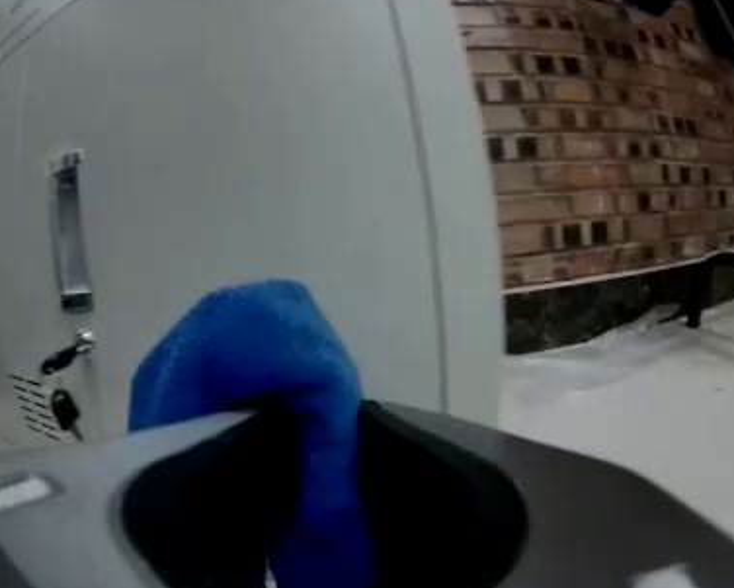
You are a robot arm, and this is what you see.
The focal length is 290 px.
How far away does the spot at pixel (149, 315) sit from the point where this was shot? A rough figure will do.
14 centimetres
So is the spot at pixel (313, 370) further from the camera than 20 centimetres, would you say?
nope
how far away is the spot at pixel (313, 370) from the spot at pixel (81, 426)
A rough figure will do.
24 centimetres
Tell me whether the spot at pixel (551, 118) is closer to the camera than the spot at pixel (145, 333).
nope
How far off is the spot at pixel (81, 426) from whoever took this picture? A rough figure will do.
17 centimetres
